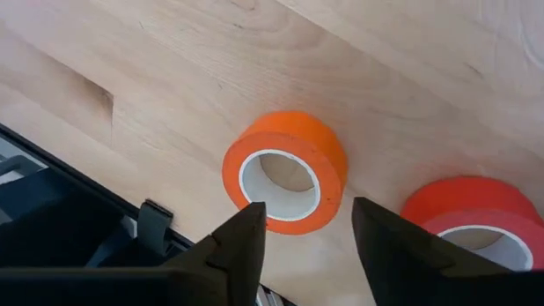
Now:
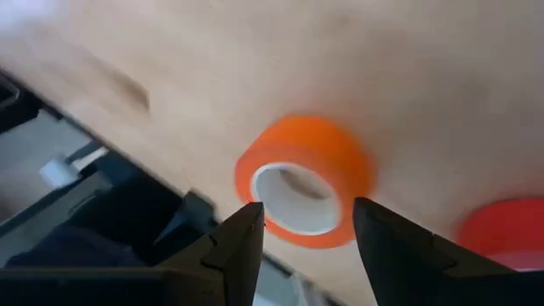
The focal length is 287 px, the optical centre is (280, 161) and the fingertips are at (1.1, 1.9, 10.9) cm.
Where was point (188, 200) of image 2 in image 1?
[142, 212]
